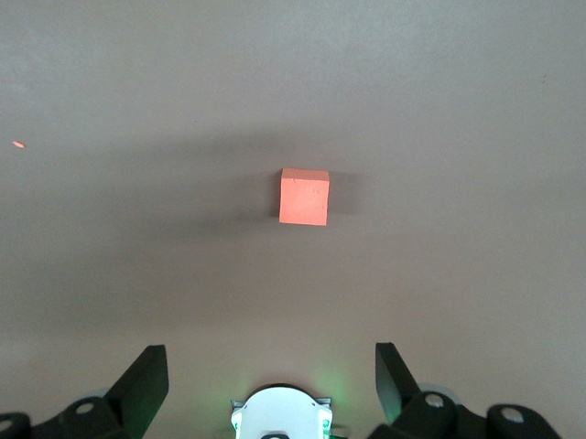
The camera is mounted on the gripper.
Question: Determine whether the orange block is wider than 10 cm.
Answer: No

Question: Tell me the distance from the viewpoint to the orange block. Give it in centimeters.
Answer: 44.6 cm

